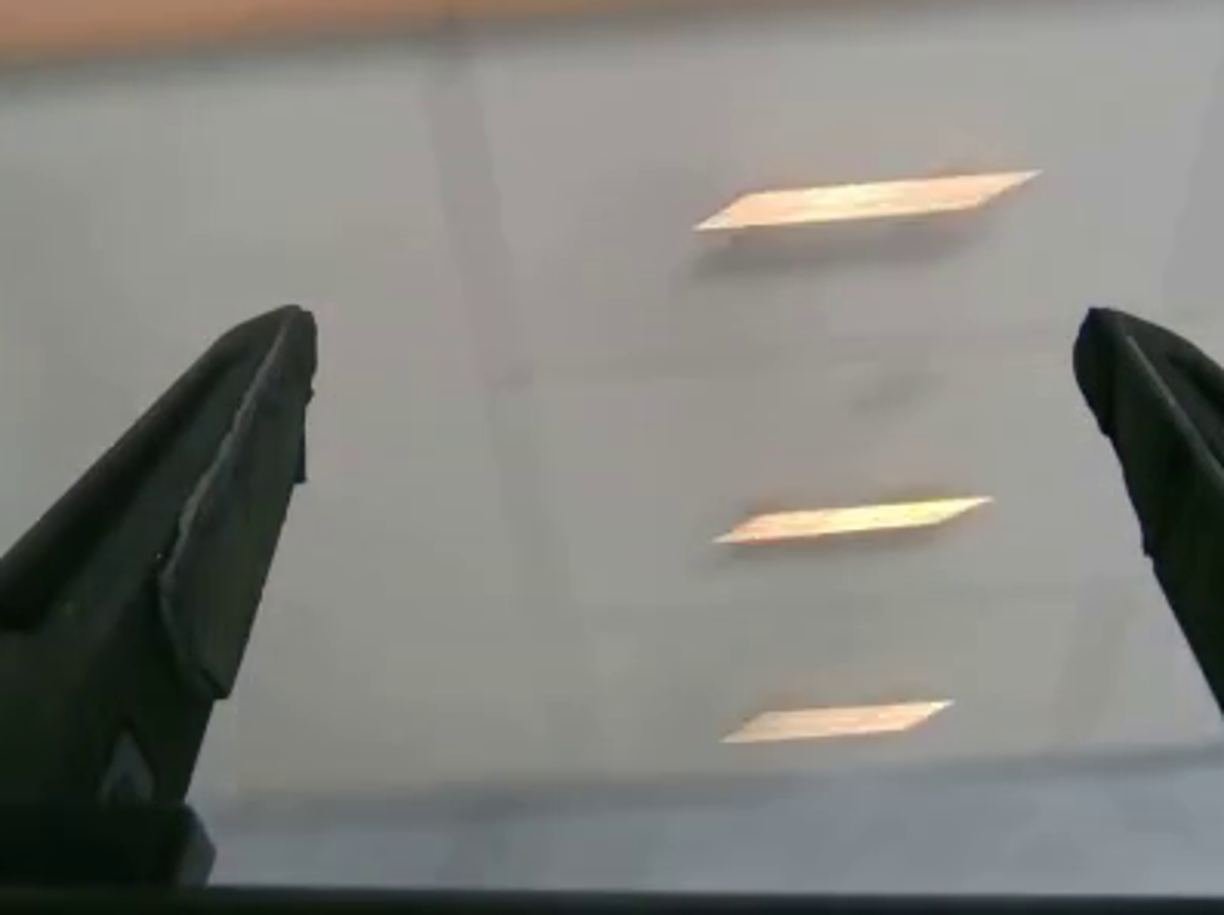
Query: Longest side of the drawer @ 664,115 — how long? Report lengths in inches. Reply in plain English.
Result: Around 14.5 in long.
